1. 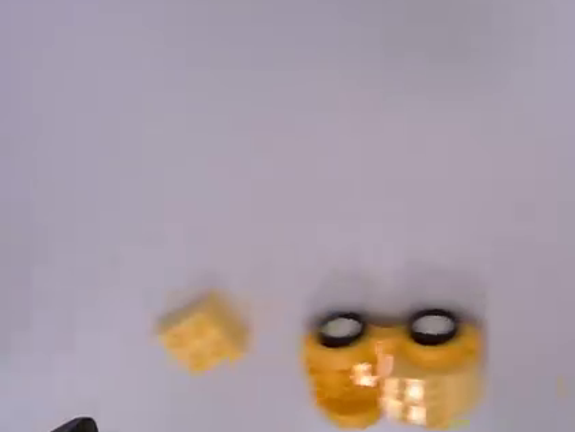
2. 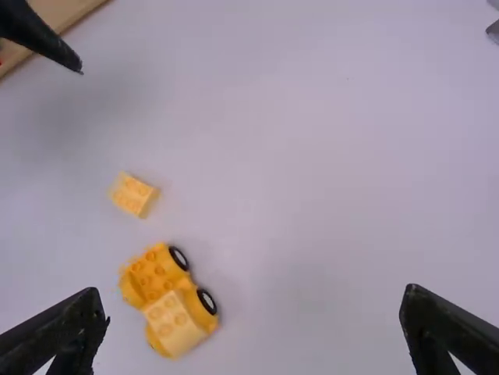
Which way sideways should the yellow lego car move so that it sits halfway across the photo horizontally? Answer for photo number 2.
right
